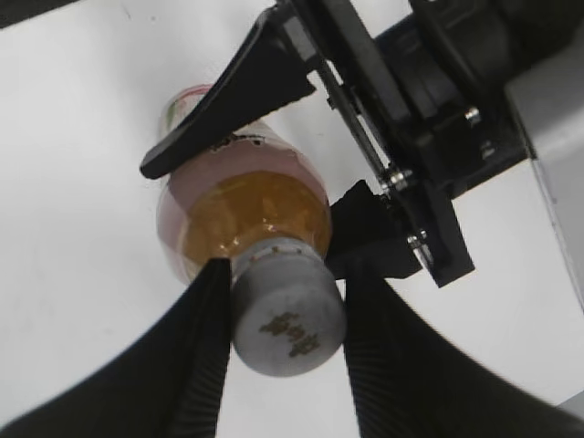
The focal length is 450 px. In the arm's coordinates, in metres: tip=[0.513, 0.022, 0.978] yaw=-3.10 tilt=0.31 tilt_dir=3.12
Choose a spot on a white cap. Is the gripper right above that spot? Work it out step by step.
White cap: at (289, 319)
Going straight down, the gripper lands at: (289, 295)
Error right in the image ≈ -0.005 m
Error up in the image ≈ 0.004 m
Image right, in the arm's axes = (cos(yaw), sin(yaw)) = (cos(-3.10), sin(-3.10)) = (-0.999, -0.042)
Image up, in the arm's axes = (-sin(yaw), cos(yaw)) = (0.042, -0.999)
Move = error right × image right + error up × image up = -0.005 × (-0.999, -0.042) + 0.004 × (0.042, -0.999) = (0.005, -0.004) m
New position = tip + move = (0.513, 0.022) + (0.005, -0.004) = (0.518, 0.018) m
Distance to move = √(0.005² + (-0.004)²) = 0.006 m
Lined up (within 0.02 m)? 0.006 < 0.02, so yes
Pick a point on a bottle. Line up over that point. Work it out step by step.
Bottle: at (242, 205)
Going straight down, the gripper lands at: (289, 295)
Error right in the image ≈ -0.005 m
Error up in the image ≈ 0.015 m
Image right, in the arm's axes = (cos(yaw), sin(yaw)) = (cos(-3.10), sin(-3.10)) = (-0.999, -0.042)
Image up, in the arm's axes = (-sin(yaw), cos(yaw)) = (0.042, -0.999)
Move = error right × image right + error up × image up = -0.005 × (-0.999, -0.042) + 0.015 × (0.042, -0.999) = (0.006, -0.015) m
New position = tip + move = (0.513, 0.022) + (0.006, -0.015) = (0.519, 0.007) m
Distance to move = √(0.006² + (-0.015)²) = 0.016 m
Lined up already (within 0.02 m)? 0.016 < 0.02, so yes
